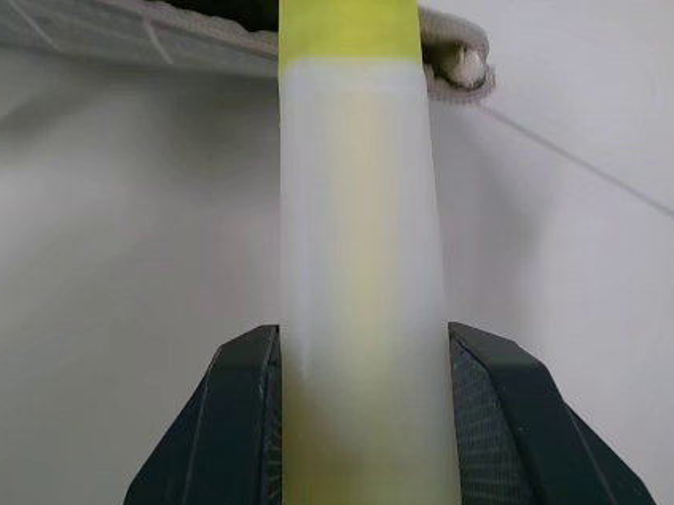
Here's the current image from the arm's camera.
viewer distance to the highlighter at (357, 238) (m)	0.09
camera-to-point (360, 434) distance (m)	0.08
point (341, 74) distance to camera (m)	0.10
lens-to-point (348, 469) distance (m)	0.08
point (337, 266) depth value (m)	0.09
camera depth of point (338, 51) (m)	0.10
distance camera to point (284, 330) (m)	0.09
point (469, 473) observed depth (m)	0.08
